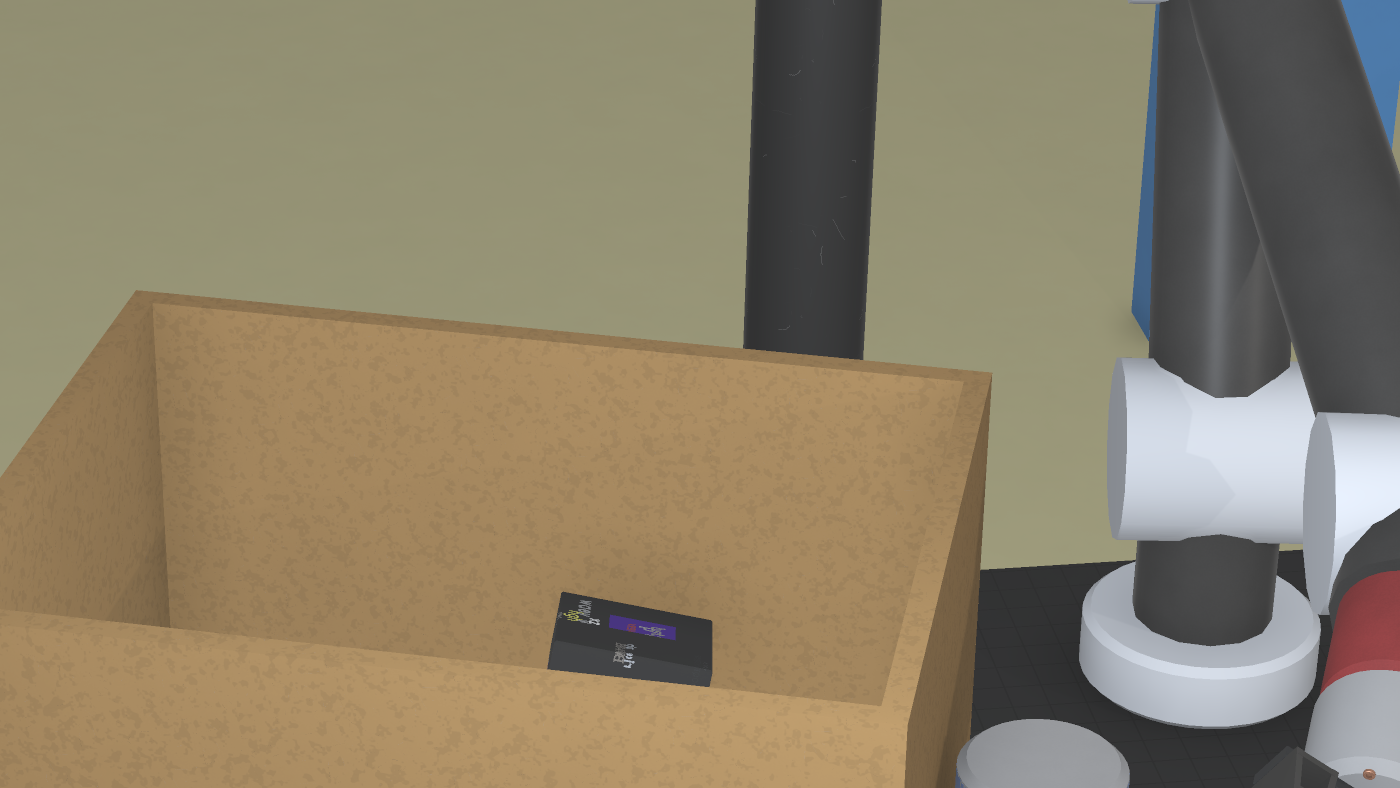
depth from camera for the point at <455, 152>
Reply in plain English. About 3.97 meters from the camera.
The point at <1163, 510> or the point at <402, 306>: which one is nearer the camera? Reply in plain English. I'd say the point at <1163, 510>.
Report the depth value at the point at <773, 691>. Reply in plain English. That's 1.75 meters.
